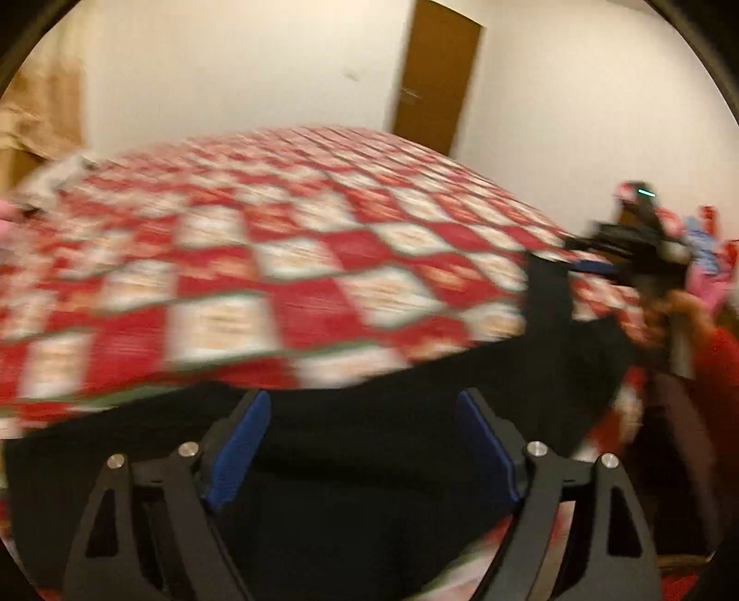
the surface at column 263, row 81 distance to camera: 1.45 metres.
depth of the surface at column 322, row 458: 0.15 metres.
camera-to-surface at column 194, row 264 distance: 0.28 metres.
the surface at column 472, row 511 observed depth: 0.14 metres.
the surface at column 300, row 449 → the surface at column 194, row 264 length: 0.24 metres.
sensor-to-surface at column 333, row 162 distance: 0.65 metres.
